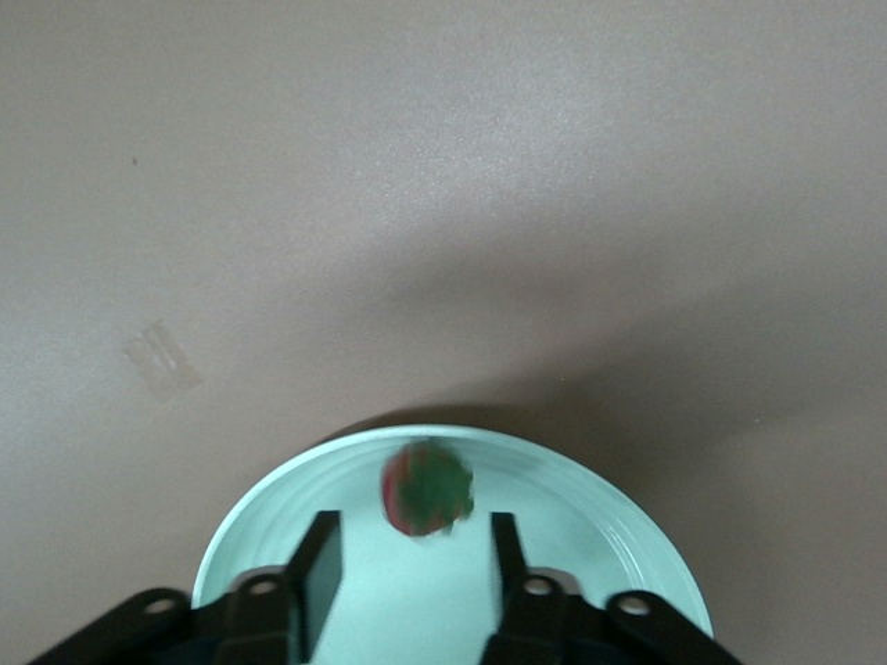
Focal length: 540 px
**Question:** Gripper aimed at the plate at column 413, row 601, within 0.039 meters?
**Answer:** no

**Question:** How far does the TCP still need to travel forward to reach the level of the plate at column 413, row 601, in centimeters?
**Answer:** 4.9 centimeters forward.

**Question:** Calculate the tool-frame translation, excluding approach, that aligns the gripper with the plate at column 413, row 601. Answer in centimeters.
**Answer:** 0.4 centimeters left, 4.9 centimeters down.

